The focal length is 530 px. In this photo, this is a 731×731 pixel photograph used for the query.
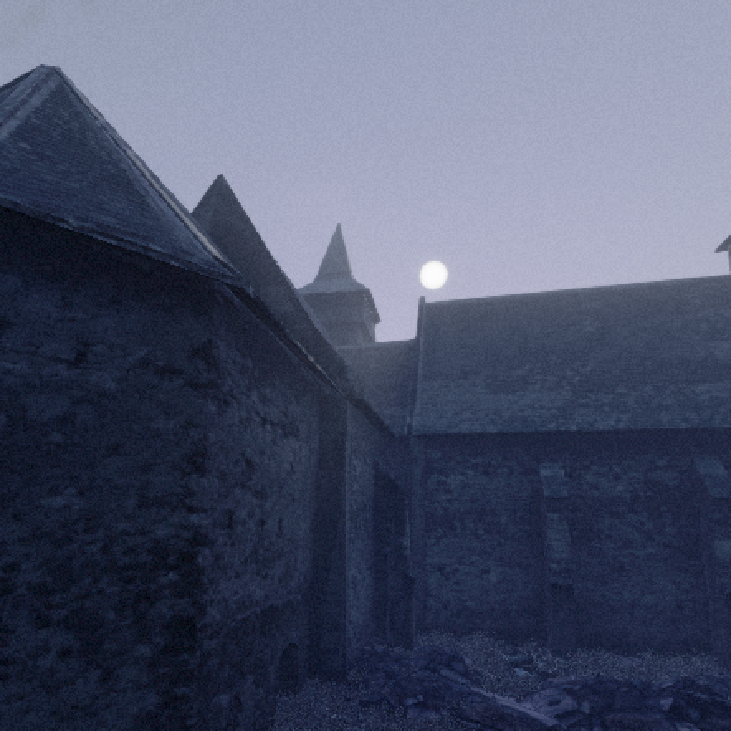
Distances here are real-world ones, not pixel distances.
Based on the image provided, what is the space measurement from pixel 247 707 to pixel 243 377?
17.1ft

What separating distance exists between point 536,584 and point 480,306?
11.4m

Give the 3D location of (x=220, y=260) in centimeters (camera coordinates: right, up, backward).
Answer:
(-203, 143, -738)

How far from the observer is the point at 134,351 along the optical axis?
6.59 metres

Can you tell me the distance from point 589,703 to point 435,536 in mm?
7538

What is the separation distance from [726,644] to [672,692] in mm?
5453

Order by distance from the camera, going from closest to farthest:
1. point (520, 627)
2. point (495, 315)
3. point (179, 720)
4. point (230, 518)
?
point (179, 720), point (230, 518), point (520, 627), point (495, 315)

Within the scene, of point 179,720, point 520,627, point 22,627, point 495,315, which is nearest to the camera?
point 22,627

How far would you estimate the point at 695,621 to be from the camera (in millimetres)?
15815

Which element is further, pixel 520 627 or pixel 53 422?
pixel 520 627

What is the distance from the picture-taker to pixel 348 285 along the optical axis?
28.1m

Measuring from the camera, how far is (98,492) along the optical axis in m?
5.88

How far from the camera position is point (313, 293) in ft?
90.7

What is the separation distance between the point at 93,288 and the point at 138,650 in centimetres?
449

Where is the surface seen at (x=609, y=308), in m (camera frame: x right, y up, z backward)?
(9.18, 2.01, -21.96)

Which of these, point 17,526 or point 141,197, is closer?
point 17,526

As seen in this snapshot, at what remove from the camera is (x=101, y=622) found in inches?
218

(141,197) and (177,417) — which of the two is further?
(141,197)

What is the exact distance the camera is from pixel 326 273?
96.2 feet

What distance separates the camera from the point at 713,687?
11058 mm

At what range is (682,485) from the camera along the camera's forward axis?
667 inches

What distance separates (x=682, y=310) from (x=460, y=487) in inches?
421

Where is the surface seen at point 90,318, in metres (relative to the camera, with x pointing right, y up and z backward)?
(-3.43, 0.58, -6.34)
